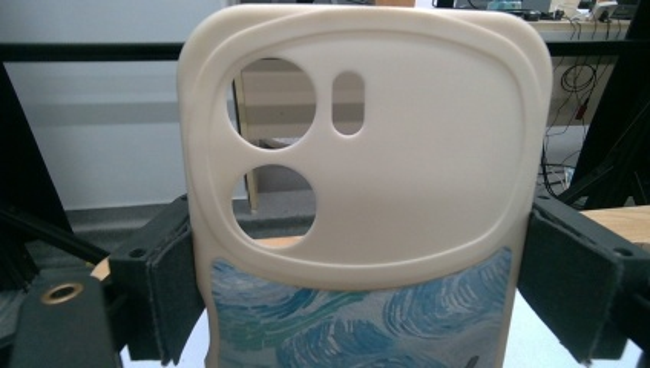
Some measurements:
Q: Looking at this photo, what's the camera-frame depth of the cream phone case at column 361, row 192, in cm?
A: 7.1
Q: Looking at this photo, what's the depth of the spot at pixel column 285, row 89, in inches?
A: 48.5
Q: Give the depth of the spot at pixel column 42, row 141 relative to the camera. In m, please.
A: 1.143
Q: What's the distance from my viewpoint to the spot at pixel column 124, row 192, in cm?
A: 129.1
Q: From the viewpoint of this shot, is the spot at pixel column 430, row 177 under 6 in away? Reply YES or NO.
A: YES.
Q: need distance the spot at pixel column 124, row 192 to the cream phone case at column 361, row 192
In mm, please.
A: 1454
